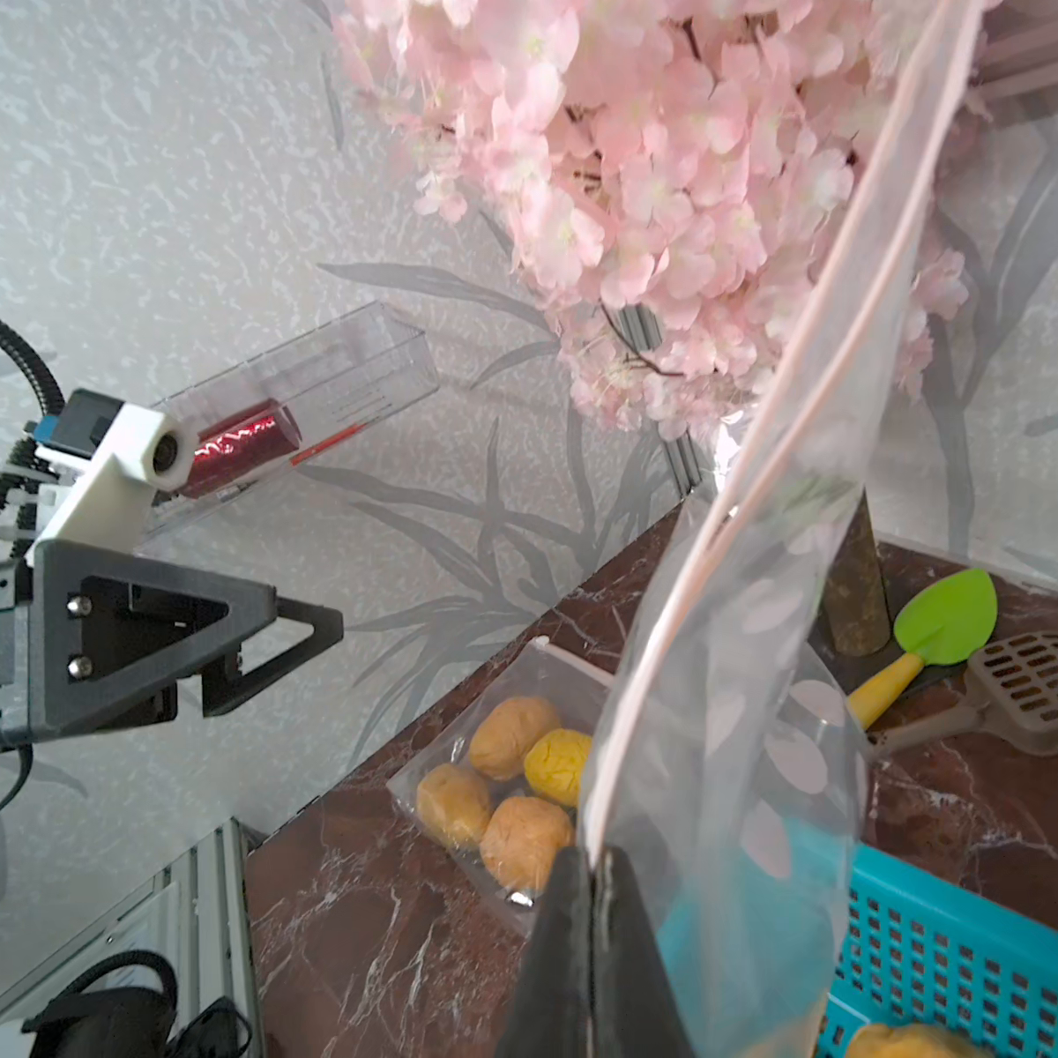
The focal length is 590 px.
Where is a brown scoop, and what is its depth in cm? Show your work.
Location: (1049, 696)
Endpoints: (1024, 634), (1024, 750)
Apparent span = 750 − 634 = 116 px
True span ≈ 8.8 cm
Distance from the camera = focal length × true span / apparent span = 590 × 8.8 / 116 = 44.8 cm
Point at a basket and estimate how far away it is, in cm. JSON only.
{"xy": [949, 960], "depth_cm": 28.9}
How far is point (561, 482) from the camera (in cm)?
82.4
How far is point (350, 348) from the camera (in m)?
0.60
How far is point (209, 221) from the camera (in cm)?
55.3
